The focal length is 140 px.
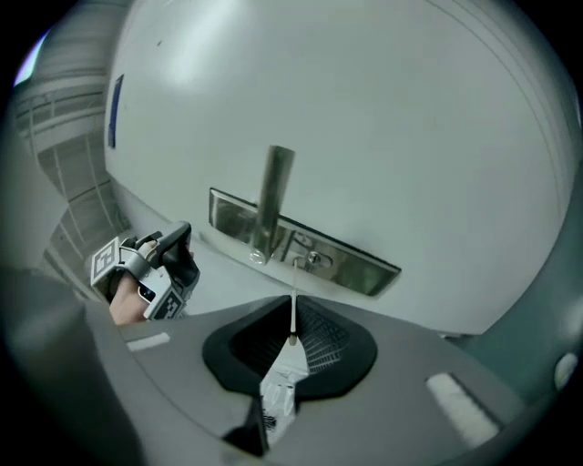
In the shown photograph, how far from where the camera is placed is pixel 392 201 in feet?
0.45

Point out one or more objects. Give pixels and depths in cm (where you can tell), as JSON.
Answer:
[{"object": "lever handle", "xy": [273, 196]}, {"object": "thin silver key", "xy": [293, 317]}, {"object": "steel lock plate", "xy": [352, 266], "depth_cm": 18.7}, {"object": "keyhole", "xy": [312, 259], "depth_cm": 19.8}]

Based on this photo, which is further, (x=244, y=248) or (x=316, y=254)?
(x=244, y=248)

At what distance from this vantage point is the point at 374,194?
0.14 m

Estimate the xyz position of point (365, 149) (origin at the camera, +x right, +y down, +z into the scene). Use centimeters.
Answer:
(7.4, -8.5, 12.4)

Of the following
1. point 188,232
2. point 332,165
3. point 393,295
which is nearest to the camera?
point 332,165

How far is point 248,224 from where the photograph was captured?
203 mm

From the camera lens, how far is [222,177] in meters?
0.18

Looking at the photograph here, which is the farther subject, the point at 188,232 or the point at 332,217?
the point at 188,232

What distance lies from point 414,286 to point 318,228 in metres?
0.19

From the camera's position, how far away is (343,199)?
0.505ft

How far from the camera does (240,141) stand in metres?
0.15

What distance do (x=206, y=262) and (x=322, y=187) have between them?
1.719 feet

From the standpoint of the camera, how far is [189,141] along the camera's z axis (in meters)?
0.17

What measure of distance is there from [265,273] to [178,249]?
16.7 centimetres

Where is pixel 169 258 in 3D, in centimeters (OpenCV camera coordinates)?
(-21.8, 4.9, 18.8)

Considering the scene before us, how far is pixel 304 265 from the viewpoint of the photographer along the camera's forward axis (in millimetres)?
207

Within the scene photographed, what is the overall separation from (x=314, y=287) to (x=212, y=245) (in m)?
0.21
